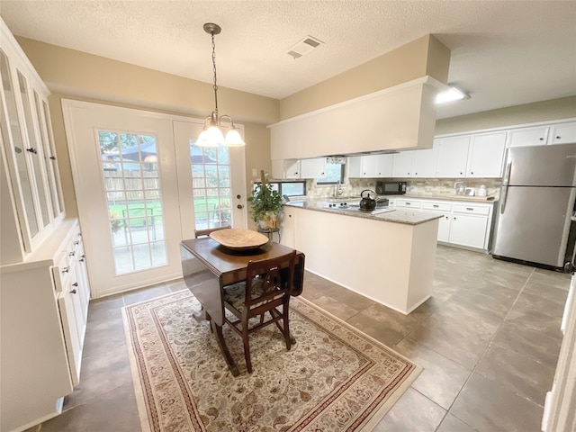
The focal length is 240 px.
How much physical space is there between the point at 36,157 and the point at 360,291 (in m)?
3.15

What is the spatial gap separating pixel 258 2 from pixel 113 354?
2816 millimetres

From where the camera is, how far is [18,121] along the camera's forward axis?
145 cm

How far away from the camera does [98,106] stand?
2.53m

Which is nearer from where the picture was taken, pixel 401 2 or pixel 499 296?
pixel 401 2

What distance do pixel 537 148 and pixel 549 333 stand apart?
8.74 ft

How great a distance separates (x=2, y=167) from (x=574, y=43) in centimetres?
416

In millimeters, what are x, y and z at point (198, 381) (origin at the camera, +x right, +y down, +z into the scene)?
(-615, 1134, 1623)

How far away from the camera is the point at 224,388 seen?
1.57 metres

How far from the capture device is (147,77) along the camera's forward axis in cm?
253

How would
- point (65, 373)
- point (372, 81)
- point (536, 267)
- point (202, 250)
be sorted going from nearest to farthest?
point (65, 373) → point (202, 250) → point (372, 81) → point (536, 267)

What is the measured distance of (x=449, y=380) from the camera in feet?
5.28

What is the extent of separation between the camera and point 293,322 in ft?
7.39

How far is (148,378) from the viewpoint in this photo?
1651 mm

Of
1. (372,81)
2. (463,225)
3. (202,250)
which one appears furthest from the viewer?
(463,225)

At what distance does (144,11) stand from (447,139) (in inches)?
198

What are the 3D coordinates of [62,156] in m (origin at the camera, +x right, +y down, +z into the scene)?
(-2.31, -0.61, 2.42)

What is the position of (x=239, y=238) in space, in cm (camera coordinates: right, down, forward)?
(-44, 21, 214)

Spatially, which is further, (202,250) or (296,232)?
(296,232)

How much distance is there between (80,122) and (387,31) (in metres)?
3.06

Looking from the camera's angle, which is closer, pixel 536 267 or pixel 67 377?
pixel 67 377

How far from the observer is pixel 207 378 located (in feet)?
5.39

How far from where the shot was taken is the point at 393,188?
5.42m
